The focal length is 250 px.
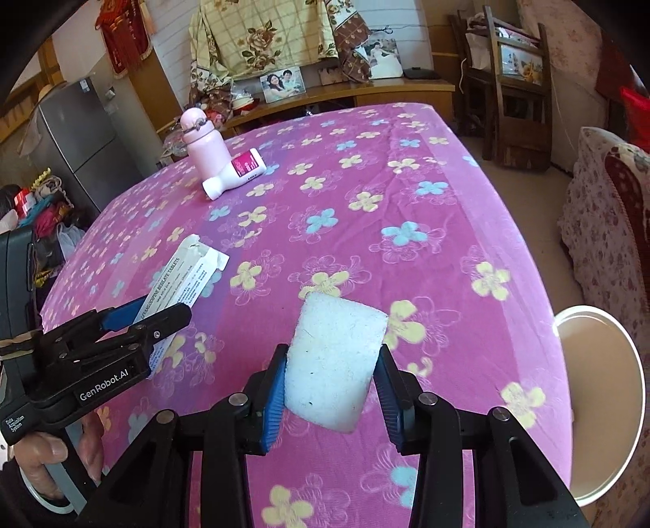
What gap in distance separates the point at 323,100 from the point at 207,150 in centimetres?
107.8

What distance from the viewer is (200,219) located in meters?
0.364

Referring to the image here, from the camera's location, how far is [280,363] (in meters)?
0.100

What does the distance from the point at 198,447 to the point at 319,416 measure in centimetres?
5.2

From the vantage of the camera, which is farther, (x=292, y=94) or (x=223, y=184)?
(x=292, y=94)

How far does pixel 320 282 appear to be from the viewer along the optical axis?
225 millimetres

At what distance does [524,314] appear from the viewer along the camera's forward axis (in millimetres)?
156

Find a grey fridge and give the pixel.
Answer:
(77, 134)

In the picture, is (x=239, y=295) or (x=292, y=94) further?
(x=292, y=94)

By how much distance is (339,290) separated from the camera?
214 millimetres

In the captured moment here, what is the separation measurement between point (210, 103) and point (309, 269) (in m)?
1.579

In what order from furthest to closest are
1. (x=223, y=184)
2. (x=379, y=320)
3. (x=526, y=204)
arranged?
1. (x=526, y=204)
2. (x=223, y=184)
3. (x=379, y=320)

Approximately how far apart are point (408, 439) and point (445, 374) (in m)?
0.107

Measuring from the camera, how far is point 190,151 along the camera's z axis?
0.345 meters

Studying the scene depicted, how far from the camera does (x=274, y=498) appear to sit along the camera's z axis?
0.124 meters

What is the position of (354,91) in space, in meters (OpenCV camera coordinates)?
(0.140, -1.031, 1.005)

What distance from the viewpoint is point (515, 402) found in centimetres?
12.3

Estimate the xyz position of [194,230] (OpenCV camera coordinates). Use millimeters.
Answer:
(-208, -91, 346)
